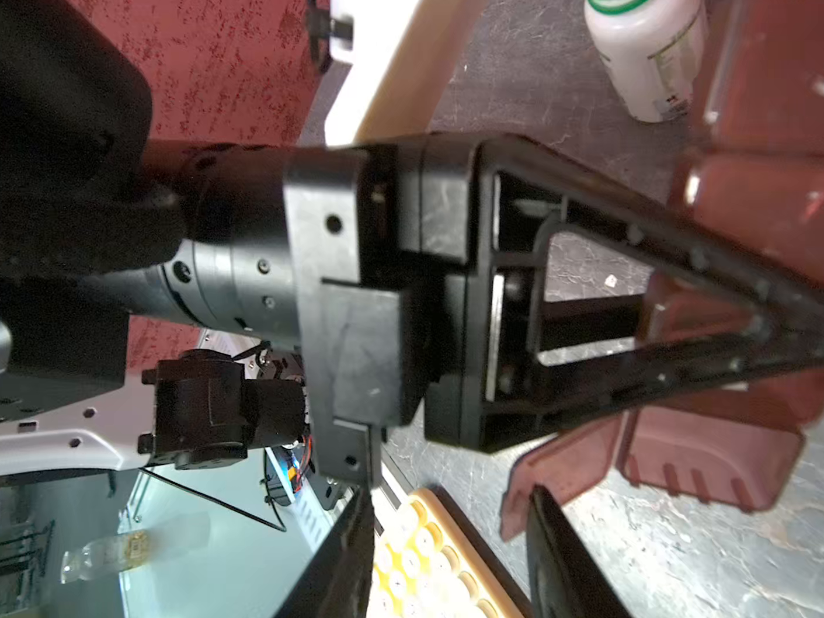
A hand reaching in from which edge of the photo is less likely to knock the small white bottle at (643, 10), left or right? left
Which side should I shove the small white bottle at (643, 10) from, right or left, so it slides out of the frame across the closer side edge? left
